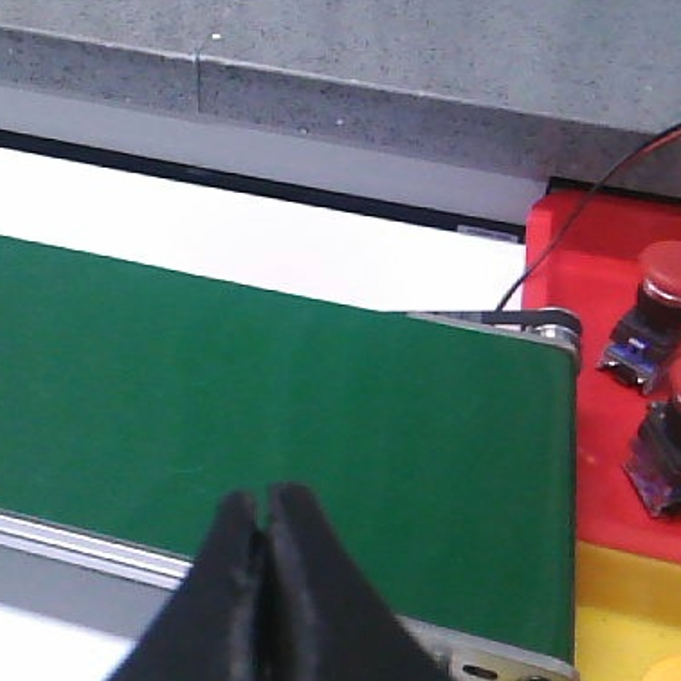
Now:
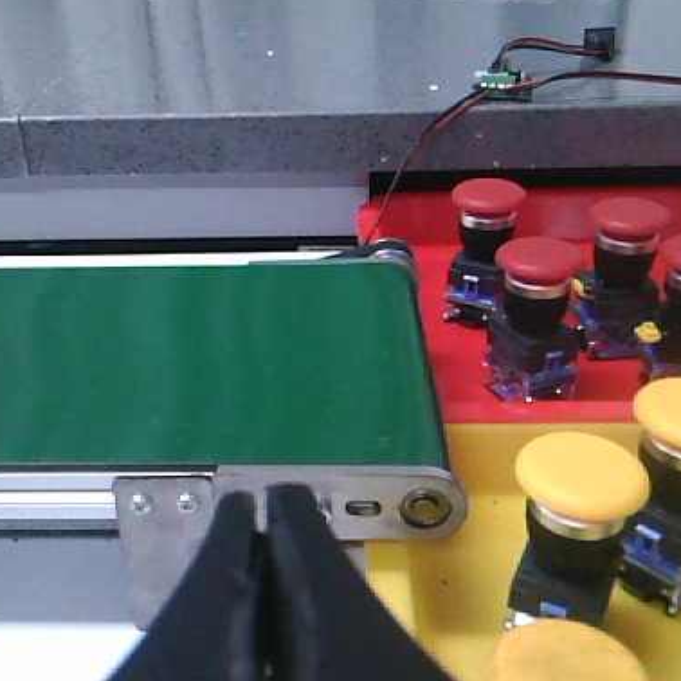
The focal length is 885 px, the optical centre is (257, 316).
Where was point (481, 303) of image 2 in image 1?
[641, 368]
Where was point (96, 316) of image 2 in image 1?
[252, 359]
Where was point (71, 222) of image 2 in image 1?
[231, 157]
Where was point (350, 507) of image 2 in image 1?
[467, 668]
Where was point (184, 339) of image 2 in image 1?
[334, 415]
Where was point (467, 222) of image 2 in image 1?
[648, 290]
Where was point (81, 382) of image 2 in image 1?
[232, 454]
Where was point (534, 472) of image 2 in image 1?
out of view
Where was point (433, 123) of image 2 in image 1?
[639, 146]
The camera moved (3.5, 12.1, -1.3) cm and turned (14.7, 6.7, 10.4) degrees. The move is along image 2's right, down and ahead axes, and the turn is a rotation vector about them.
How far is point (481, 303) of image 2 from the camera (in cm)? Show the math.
Same point in image 1: (641, 368)
Lens distortion: small
With the camera's turn undone = (641, 368) rotated by (-14.7, -6.7, -10.4) degrees = (559, 534)
Shift in y = 534 - 303 = 231 px
Pixels from centre = 534 - 316 = 218 px
Depth = (focal length × move down - pixels from centre × move ahead) / shift = (885 × 12.1 - 218 × (-1.3)) / 231 = (10708.5 - (-283.4)) / 231 = 10991.9 / 231 = 47.6 cm
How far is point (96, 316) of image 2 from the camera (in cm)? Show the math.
Same point in image 1: (252, 359)
Lens distortion: small
With the camera's turn undone = (252, 359) rotated by (-14.7, -6.7, -10.4) degrees = (175, 605)
Shift in y = 605 - 316 = 289 px
Pixels from centre = 605 - 316 = 289 px
Depth = (focal length × move down - pixels from centre × move ahead) / shift = (885 × 12.1 - 289 × (-1.3)) / 289 = (10708.5 - (-375.7)) / 289 = 11084.2 / 289 = 38.4 cm
